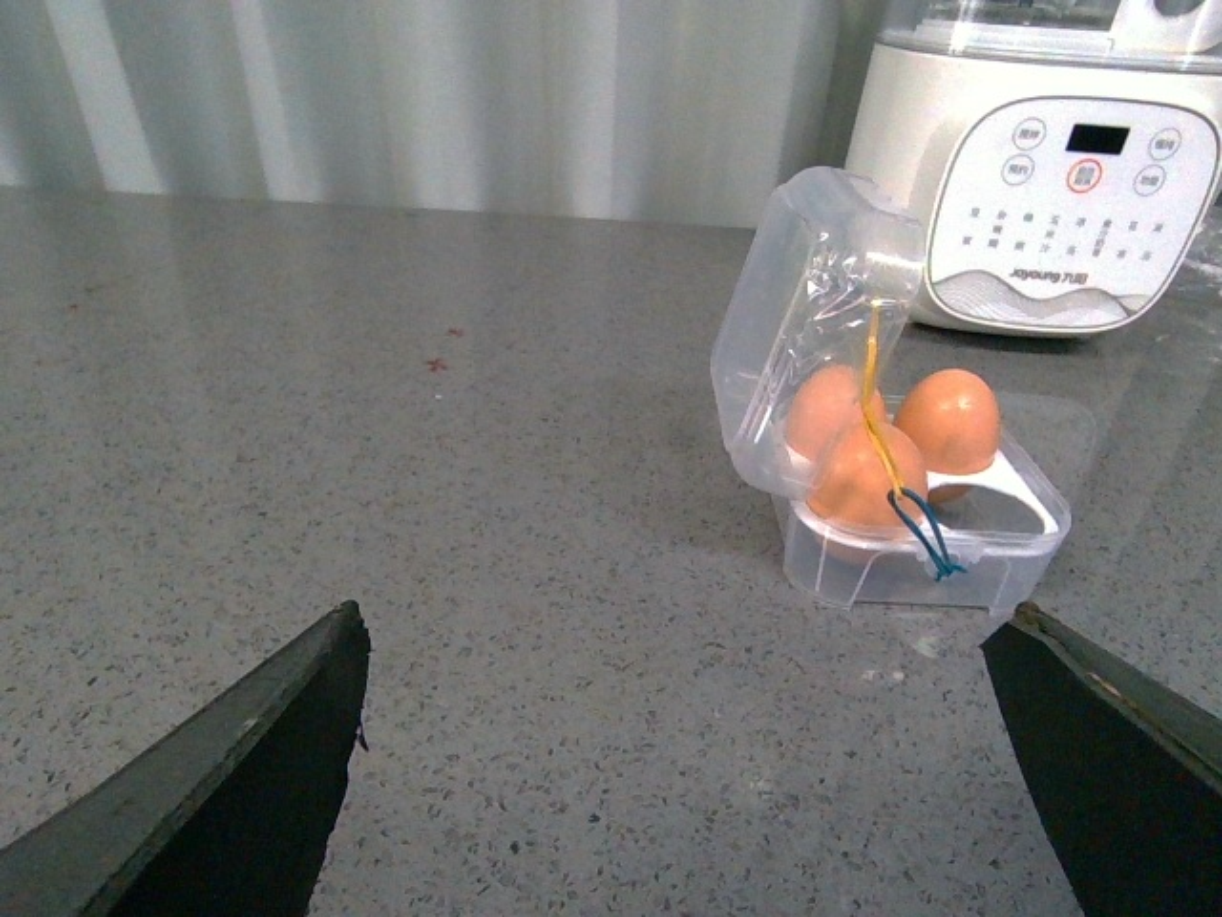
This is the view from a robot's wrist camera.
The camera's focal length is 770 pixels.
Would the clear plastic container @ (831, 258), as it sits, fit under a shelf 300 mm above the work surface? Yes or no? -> yes
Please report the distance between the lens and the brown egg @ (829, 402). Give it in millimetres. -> around 246 mm
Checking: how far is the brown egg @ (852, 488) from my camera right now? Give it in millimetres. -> around 260 mm
